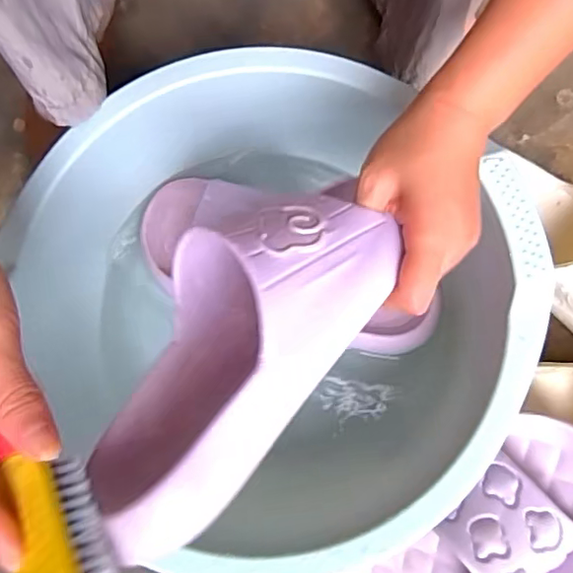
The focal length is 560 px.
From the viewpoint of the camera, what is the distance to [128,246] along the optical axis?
49.7cm

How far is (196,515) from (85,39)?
31.8cm

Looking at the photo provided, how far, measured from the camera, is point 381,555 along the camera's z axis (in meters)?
0.35

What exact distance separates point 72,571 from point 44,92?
0.28 meters

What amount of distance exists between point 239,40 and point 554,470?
1.601ft

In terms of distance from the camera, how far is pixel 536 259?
359mm

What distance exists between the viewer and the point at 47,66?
0.34 m

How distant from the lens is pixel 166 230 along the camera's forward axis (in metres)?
0.48

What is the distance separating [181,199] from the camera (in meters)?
0.48

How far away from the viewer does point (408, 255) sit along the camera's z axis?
29.4cm

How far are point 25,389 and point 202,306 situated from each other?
11.3cm

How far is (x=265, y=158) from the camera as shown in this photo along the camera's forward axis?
19.01 inches

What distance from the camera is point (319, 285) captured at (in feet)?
0.92

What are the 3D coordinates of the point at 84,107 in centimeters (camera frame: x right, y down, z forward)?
(-14.0, -12.6, 38.1)

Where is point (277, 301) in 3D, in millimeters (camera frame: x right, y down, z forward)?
(-4, 5, 269)

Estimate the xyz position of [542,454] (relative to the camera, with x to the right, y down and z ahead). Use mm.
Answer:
(191, 122, 425)
